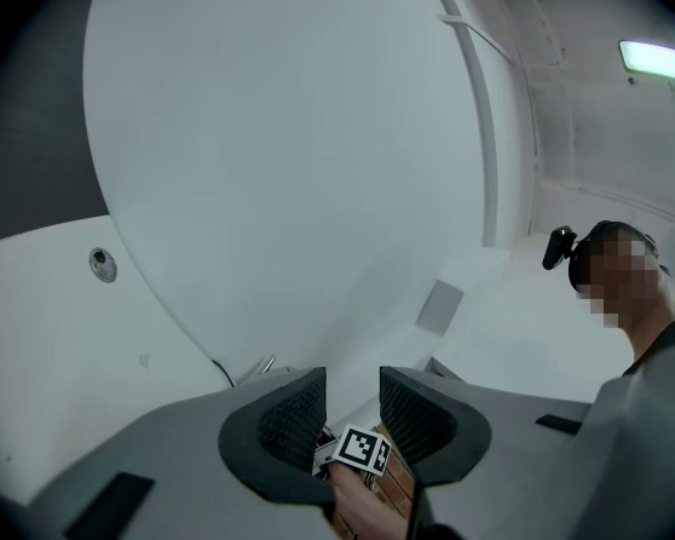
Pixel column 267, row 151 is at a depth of 0.36 metres.
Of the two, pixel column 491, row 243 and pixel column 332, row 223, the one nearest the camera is pixel column 332, row 223.
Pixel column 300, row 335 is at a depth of 0.53 metres.
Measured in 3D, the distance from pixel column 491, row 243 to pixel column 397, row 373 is 1.17 metres.
